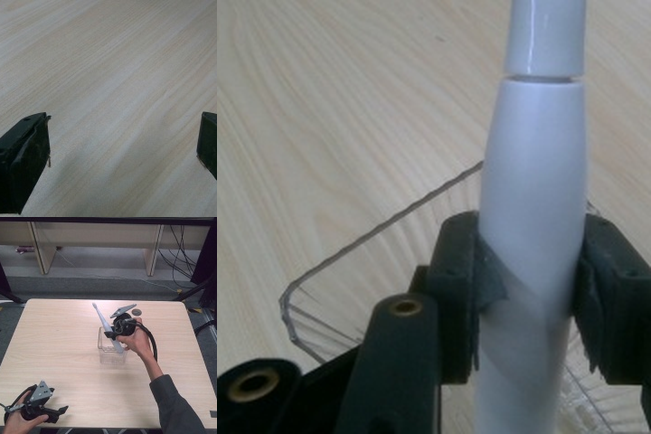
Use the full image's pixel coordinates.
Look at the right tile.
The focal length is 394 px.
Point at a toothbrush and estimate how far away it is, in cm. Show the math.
Pixel: (534, 208)
Opposite edges: (479, 215), (584, 218)
Size in the image = √((584 − 479)² + (218 − 215)²) = 105 px
True size ≈ 2.3 cm
Distance = focal length × true size / size in the image = 394 × 2.3 / 105 = 8.6 cm
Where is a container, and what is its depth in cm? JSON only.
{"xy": [339, 263], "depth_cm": 22.8}
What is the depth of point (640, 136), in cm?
27.5
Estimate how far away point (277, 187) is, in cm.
25.2
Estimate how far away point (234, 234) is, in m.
0.237
